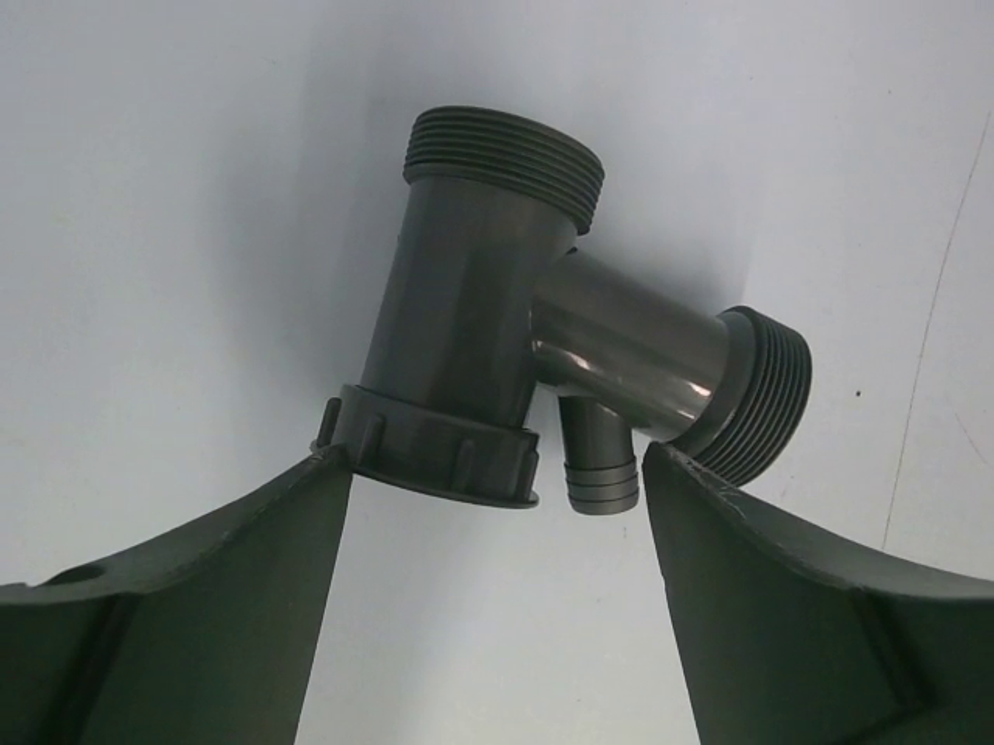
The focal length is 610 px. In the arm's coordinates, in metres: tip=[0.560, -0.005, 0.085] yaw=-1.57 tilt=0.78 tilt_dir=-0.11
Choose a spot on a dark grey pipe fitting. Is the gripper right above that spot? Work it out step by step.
Dark grey pipe fitting: at (494, 309)
Spot straight below the gripper: (495, 453)
Gap right in the picture ~ 0.001 m
Gap up in the picture ~ 0.035 m
Picture right, in the arm's axes = (cos(yaw), sin(yaw)) = (cos(-1.57), sin(-1.57)) = (0.001, -1.000)
Picture up, in the arm's axes = (-sin(yaw), cos(yaw)) = (1.000, 0.001)
Move = gap right * picture right + gap up * picture up = 0.001 * (0.001, -1.000) + 0.035 * (1.000, 0.001) = (0.035, -0.001) m
New position = tip + move = (0.560, -0.005) + (0.035, -0.001) = (0.595, -0.006) m
Distance to move = sqrt(0.035**2 + (-0.001)**2) = 0.035 m
Lined up (within 0.02 m)? 0.035 >= 0.02, so no
